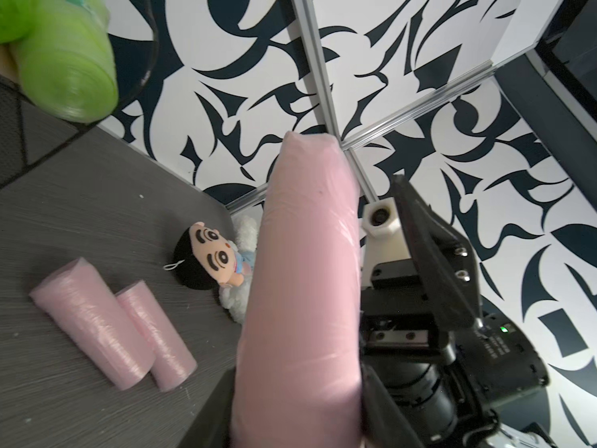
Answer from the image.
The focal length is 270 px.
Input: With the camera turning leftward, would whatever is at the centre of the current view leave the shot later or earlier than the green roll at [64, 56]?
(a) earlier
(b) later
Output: a
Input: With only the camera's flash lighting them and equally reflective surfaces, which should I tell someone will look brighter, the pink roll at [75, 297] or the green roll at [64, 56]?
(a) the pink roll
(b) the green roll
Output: b
